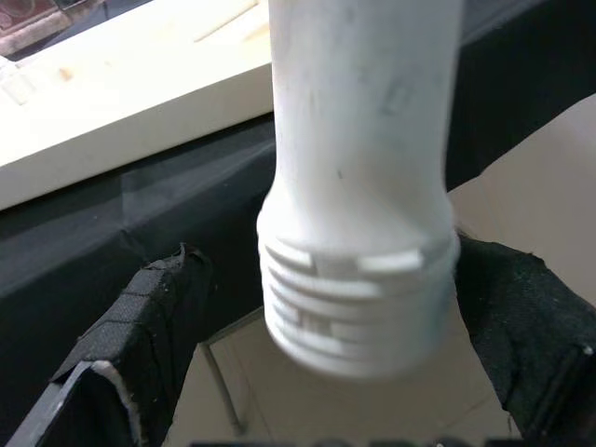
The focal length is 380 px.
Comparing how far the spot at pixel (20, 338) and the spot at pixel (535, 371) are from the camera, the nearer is the spot at pixel (535, 371).
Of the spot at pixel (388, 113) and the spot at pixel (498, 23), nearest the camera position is the spot at pixel (388, 113).
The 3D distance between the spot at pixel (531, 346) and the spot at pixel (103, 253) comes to 9.2 inches.
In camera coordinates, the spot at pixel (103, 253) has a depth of 9.3 inches.
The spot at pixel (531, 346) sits 2.7 inches from the camera.
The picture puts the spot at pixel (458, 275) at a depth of 3.4 inches.
